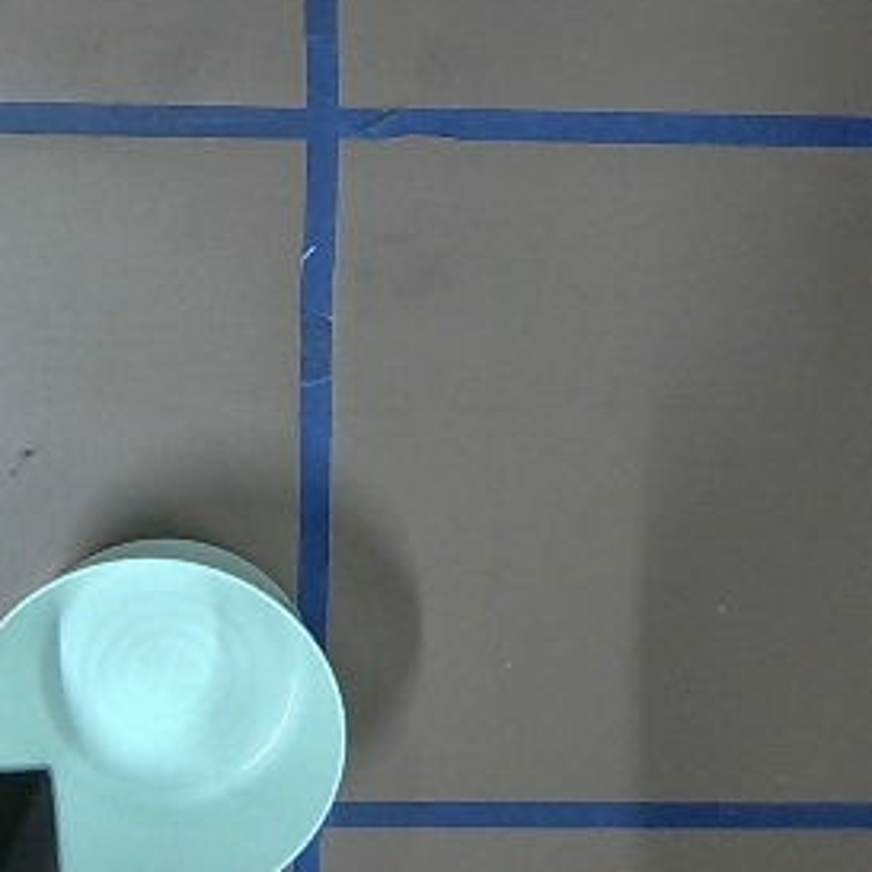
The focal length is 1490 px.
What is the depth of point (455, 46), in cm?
45.8
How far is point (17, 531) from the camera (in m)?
0.486
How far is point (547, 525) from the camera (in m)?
0.491
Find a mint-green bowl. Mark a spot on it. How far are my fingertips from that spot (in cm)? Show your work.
Where the fingertips would meet: at (499, 793), depth ~ 16.0 cm
Mint-green bowl: at (161, 675), depth ~ 49.5 cm
Ahead = object depth - fingertip depth = 49.5 - 16.0 = 33.5 cm
Right of the fingertips ~ -8.8 cm
Down from the fingertips ~ 8.1 cm
Straight-line distance = sqrt(ahead**2 + right**2 + down**2) = sqrt(33.5**2 + (-8.8)**2 + 8.1**2) = 35.6 cm
